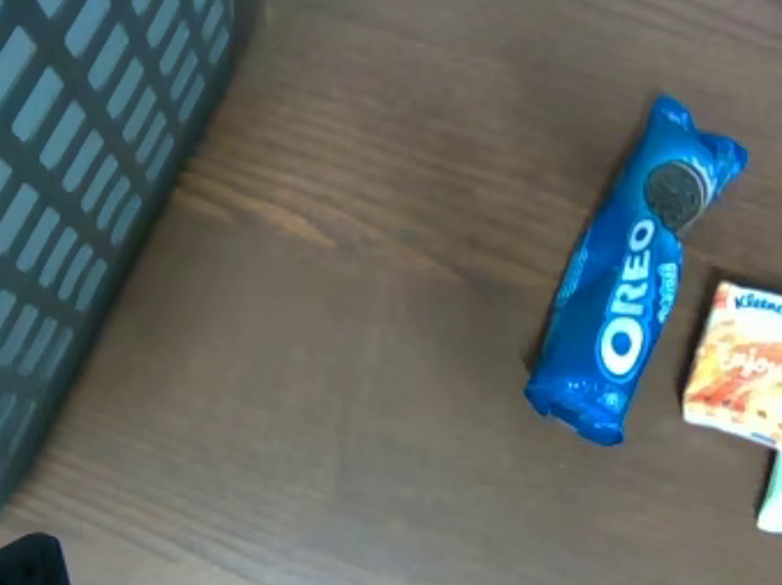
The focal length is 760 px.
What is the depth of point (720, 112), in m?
0.441
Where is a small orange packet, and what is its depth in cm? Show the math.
Location: (764, 327)
Edge pixels: (737, 432), (776, 294)
Apparent span = √((776 − 737)² + (432 − 294)²) = 143 px
Actual span ≈ 7.2 cm
Depth = focal length × actual span ÷ apparent span = 760 × 7.2 ÷ 143 = 38.3 cm
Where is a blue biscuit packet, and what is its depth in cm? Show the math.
Location: (614, 297)
Edge pixels: (579, 245), (674, 288)
Apparent span = √((674 − 579)² + (288 − 245)²) = 104 px
Actual span ≈ 5.5 cm
Depth = focal length × actual span ÷ apparent span = 760 × 5.5 ÷ 104 = 40.2 cm
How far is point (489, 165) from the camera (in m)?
0.431
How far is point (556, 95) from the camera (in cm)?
44.3
